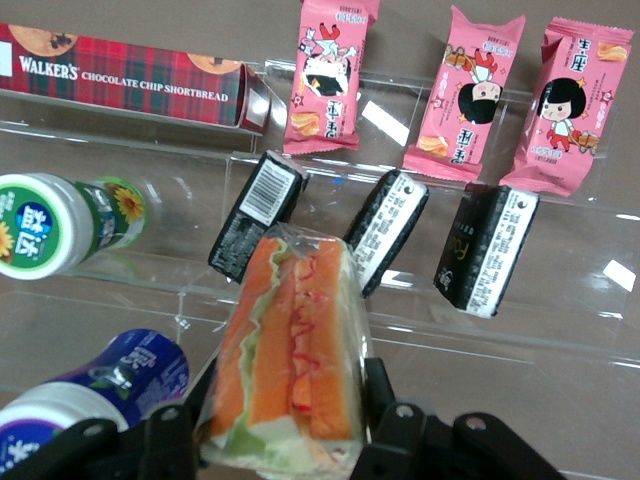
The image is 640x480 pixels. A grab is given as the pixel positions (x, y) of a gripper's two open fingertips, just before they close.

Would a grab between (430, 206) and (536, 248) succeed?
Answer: Yes

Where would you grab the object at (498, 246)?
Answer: [[454, 312], [516, 182]]

